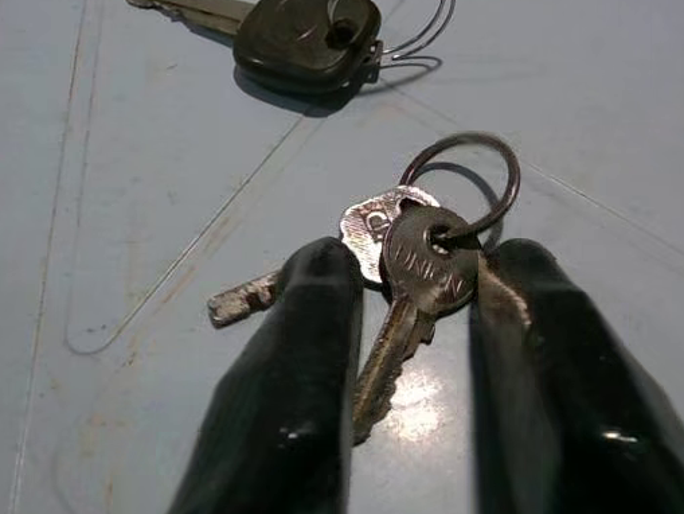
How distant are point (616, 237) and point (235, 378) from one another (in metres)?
0.084

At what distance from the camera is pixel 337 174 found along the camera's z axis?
12.4 cm

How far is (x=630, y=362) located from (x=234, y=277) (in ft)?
0.237

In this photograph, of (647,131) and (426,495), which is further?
(647,131)

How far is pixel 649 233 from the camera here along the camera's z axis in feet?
0.382

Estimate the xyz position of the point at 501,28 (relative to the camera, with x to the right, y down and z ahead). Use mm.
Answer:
(45, -64, 148)

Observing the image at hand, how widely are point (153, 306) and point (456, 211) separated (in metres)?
0.065

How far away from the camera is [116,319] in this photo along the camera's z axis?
0.107 m

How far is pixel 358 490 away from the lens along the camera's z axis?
0.300 ft

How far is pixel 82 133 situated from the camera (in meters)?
0.129

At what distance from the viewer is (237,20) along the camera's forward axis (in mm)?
143

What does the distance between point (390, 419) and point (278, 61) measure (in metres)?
0.085

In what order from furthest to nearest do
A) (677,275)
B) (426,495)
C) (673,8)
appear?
(673,8)
(677,275)
(426,495)

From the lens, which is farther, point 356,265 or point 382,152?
point 382,152

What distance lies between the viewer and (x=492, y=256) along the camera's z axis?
0.353 feet

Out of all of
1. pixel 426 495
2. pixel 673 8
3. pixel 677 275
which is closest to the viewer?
pixel 426 495

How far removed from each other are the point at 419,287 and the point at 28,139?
9.5cm

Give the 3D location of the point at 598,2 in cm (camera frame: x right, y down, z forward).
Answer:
(7.6, -7.6, 15.6)

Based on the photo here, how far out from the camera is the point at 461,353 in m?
0.103

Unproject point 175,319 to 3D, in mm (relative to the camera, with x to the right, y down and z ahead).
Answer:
(-32, 12, 107)

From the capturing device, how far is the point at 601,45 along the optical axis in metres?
0.146

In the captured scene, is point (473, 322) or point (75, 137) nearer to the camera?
point (473, 322)

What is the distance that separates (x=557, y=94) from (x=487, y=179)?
0.116ft
